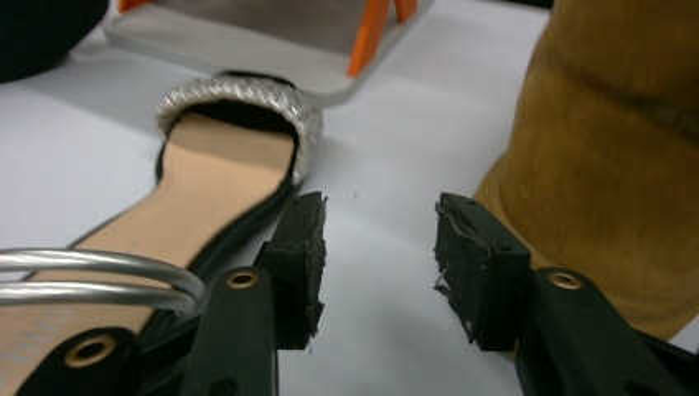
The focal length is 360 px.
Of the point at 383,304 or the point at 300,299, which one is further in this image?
the point at 383,304

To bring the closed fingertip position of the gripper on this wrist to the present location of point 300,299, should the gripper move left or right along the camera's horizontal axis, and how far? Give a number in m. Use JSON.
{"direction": "left", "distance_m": 0.019}

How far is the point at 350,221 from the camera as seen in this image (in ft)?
0.623

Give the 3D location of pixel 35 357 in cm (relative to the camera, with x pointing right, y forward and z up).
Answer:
(-7.8, 8.9, -4.0)

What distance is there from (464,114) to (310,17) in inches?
7.29

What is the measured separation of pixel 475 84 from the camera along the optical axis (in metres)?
0.285

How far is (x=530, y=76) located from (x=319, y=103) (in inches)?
6.13

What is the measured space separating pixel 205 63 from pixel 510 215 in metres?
0.252

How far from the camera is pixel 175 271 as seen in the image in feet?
0.305

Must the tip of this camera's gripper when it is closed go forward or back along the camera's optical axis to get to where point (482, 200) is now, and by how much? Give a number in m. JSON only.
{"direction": "forward", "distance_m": 0.031}

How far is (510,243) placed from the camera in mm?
74

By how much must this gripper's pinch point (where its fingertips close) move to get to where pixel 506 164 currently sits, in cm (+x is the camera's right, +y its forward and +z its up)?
(5.0, 2.0, 1.9)

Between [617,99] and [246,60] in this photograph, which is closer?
[617,99]

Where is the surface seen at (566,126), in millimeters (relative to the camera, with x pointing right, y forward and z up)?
(63, 104, 21)

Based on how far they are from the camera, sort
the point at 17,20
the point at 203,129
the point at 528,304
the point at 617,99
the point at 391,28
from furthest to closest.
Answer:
1. the point at 391,28
2. the point at 17,20
3. the point at 203,129
4. the point at 617,99
5. the point at 528,304

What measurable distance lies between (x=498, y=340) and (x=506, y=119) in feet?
0.706

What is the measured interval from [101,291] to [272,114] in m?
0.149

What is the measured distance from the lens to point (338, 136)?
236 mm

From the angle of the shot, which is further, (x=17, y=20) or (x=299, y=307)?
(x=17, y=20)

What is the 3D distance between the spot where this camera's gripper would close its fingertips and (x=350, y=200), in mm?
88

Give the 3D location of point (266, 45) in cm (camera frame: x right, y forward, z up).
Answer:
(-7.0, 30.2, 12.8)

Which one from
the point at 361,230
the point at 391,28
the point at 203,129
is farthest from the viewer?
the point at 391,28

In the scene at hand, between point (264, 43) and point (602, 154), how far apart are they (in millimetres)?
278

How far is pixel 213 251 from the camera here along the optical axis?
136mm

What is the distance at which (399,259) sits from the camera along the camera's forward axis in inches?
6.92

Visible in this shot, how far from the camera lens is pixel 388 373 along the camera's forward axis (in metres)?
0.141

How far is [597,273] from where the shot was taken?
0.106 m
